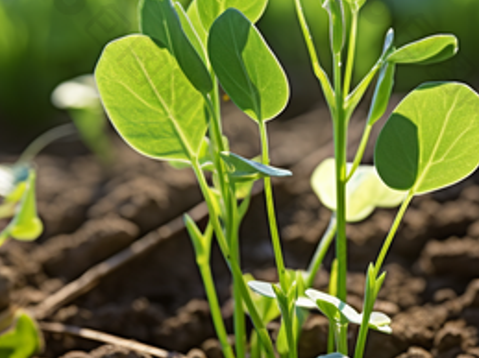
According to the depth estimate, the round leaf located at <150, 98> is 35.1 centimetres from the camera.
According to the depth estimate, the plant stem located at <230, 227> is 35.8 centimetres from the camera.
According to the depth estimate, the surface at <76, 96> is 48.9 centimetres from the camera.
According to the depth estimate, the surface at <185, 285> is 47.3 centimetres from the camera.
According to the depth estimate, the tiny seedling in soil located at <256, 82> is 34.4 centimetres from the camera.
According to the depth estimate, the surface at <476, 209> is 50.8 centimetres from the camera.
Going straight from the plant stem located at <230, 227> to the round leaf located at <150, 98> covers 3.9 centimetres.
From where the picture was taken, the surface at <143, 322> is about 44.8 centimetres away.
